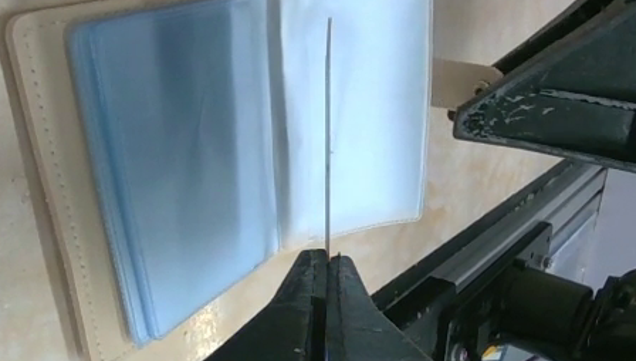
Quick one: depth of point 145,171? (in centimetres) 17.8 cm
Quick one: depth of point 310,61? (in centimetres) 20.3 cm
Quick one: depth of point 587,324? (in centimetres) 42.1 cm
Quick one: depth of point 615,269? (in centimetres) 73.6 cm
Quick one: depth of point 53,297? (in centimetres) 16.9 cm
